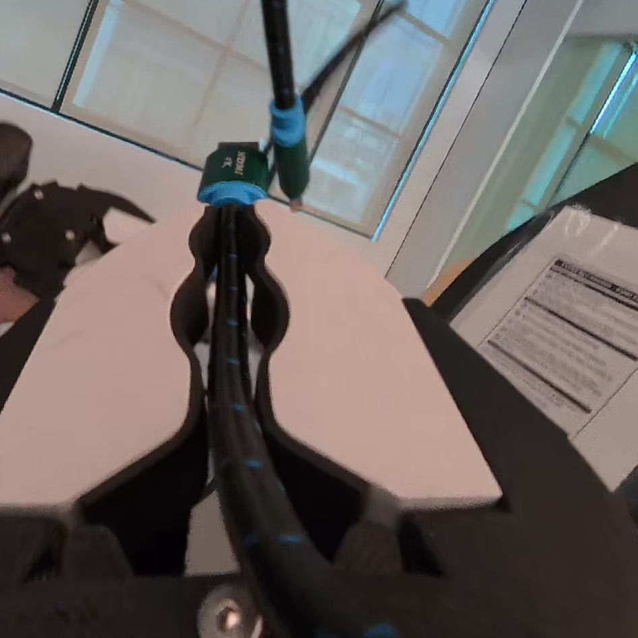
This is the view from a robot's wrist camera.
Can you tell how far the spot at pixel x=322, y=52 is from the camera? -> 3.16 meters
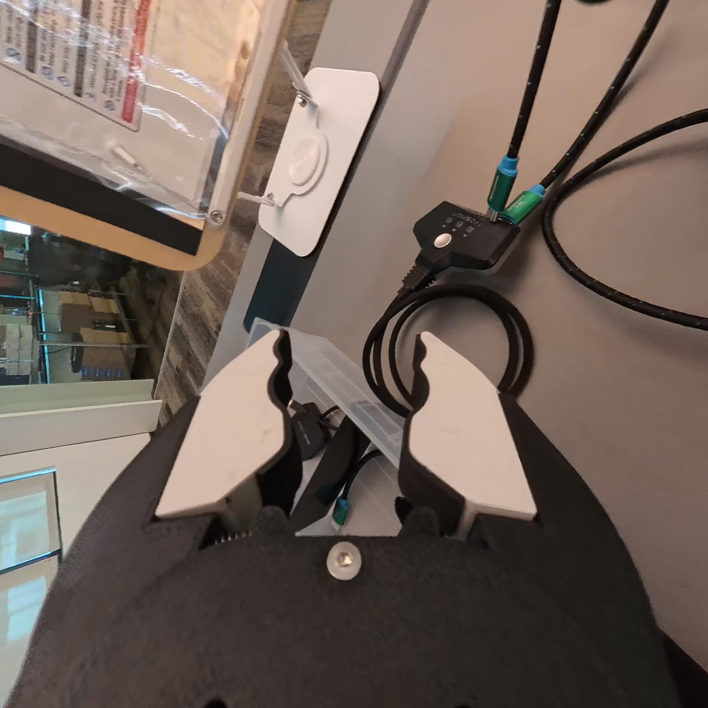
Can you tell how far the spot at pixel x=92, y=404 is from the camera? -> 2.78 meters
